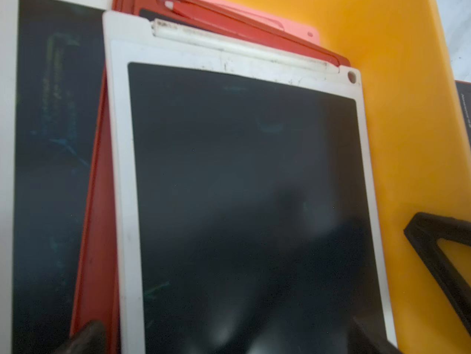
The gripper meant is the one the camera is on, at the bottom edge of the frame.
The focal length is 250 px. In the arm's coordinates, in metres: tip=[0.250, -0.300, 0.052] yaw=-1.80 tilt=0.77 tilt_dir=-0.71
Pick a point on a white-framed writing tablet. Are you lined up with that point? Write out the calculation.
White-framed writing tablet: at (241, 206)
Going straight down, the gripper lands at: (219, 327)
Offset right in the picture ≈ 0.010 m
Offset up in the picture ≈ 0.048 m
Picture right, in the arm's axes = (cos(yaw), sin(yaw)) = (cos(-1.80), sin(-1.80)) = (-0.227, -0.974)
Picture up, in the arm's axes = (-sin(yaw), cos(yaw)) = (0.974, -0.227)
Move = offset right · picture right + offset up · picture up = 0.010 · (-0.227, -0.974) + 0.048 · (0.974, -0.227) = (0.044, -0.021) m
Goal = tip + move = (0.250, -0.300) + (0.044, -0.021) = (0.294, -0.321) m
Distance to move = √(0.044² + (-0.021)²) = 0.049 m
Lined up (within 0.02 m)? 0.049 ≥ 0.02, so no
